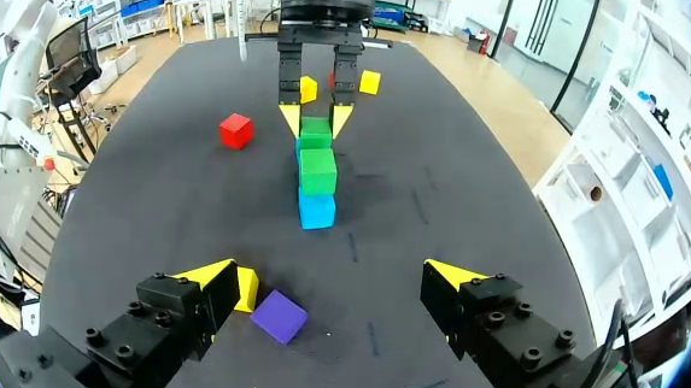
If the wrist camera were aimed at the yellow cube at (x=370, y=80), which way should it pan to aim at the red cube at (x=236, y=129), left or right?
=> left
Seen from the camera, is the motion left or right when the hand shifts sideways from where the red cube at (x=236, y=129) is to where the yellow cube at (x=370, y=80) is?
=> right
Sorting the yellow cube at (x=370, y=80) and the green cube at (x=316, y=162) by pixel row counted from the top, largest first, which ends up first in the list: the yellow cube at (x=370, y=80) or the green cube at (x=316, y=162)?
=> the green cube
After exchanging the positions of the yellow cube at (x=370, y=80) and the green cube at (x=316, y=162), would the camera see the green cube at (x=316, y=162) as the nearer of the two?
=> no
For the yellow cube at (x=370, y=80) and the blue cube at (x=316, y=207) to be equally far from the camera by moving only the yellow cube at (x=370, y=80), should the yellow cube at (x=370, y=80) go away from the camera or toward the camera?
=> toward the camera
